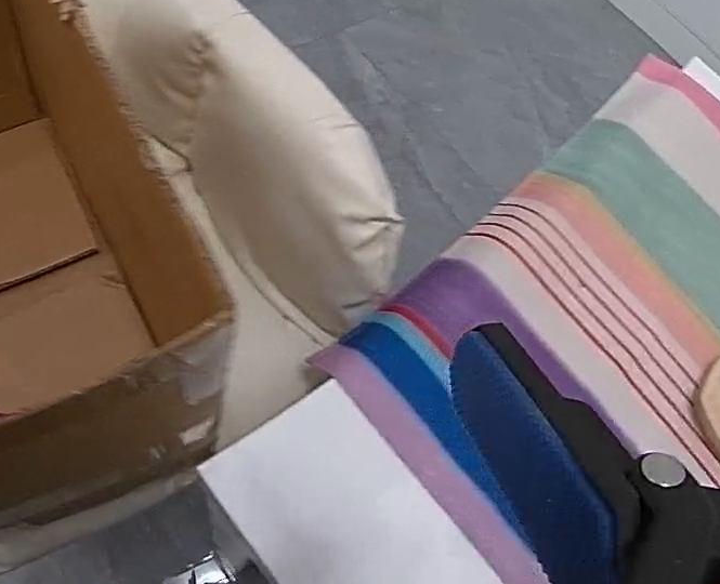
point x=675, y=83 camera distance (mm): 521
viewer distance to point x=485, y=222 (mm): 445
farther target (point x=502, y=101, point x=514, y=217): point x=502, y=101
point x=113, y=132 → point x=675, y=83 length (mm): 485
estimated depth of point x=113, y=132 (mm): 237
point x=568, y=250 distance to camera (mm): 426
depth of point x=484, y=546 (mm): 337
